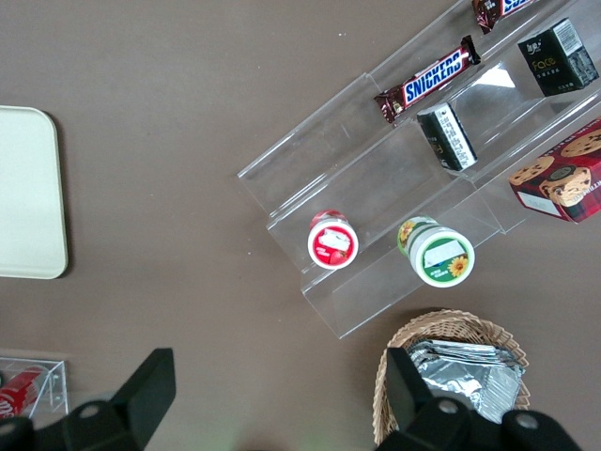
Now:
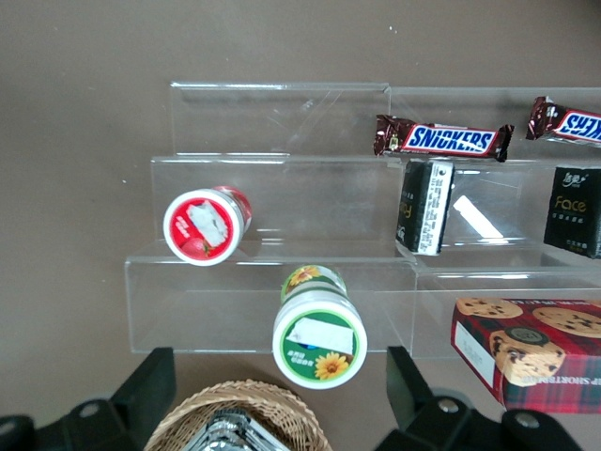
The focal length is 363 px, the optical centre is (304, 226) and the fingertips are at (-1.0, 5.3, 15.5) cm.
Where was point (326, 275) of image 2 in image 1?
[419, 221]
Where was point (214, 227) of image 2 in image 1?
[339, 240]
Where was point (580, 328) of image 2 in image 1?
[595, 144]
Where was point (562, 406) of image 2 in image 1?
out of view
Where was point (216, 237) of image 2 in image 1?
[344, 244]
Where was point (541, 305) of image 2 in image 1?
[565, 145]
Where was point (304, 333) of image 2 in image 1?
[432, 259]
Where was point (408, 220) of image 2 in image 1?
[443, 154]
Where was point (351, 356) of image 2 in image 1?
[465, 253]
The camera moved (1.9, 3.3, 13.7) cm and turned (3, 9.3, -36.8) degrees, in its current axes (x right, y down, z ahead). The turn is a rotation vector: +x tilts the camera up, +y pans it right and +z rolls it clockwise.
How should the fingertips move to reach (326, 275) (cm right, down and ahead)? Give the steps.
In image 1: (419, 221)
Lens distortion: small, but the point shifts too little to triangulate reliably
Depth ≈ 26.8 cm
Right of the camera = (x − centre x) × depth ÷ focal length = (326 − 304) × 26.8 ÷ 363 = 1.6 cm
Down from the camera = (y − centre y) × depth ÷ focal length = (275 − 226) × 26.8 ÷ 363 = 3.6 cm
Offset = (right, down, depth) − fingertips = (1.6, 3.6, 26.8) − (-1.0, 5.3, 15.5) = (2.6, -1.7, 11.3) cm
Would the fingertips close on that exact spot? no
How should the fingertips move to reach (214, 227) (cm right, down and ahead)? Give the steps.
In image 1: (339, 240)
Lens distortion: small
With the camera's turn undone = (339, 240) rotated by (-3, -9.3, 36.8) degrees = (263, 258)
Disparity in x = 263 − 214 = 49 px
Pixels from centre = 263 − 304 = -41 px
Depth = (focal length × move right − pixels from centre × move ahead) ÷ disparity = (363 × 1.9 − (-41) × 13.7) ÷ 49 = (689.7 − (-561.7)) ÷ 49 = 1251.4 ÷ 49 = 25.5 cm
Right of the camera = (x − centre x) × depth ÷ focal length = (214 − 304) × 25.5 ÷ 363 = -6.3 cm
Down from the camera = (y − centre y) × depth ÷ focal length = (227 − 226) × 25.5 ÷ 363 = 0.1 cm
Offset = (right, down, depth) − fingertips = (-6.3, 0.1, 25.5) − (-1.0, 5.3, 15.5) = (-5.3, -5.2, 10.0) cm
Would the fingertips close on that exact spot? no
